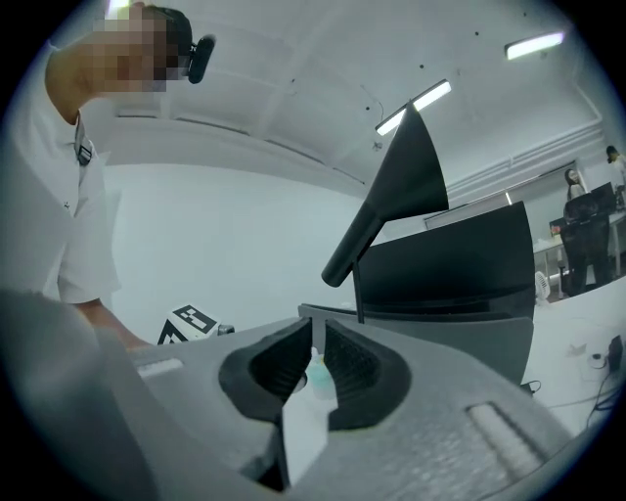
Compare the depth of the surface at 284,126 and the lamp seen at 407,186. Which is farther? the surface at 284,126
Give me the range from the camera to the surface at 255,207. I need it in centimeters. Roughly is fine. 160 cm
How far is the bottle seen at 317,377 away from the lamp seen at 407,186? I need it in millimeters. 514 mm
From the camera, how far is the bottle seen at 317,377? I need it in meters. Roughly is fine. 0.36 m
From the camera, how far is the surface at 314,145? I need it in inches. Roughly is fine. 98 in
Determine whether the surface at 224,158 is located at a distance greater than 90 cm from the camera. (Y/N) Y
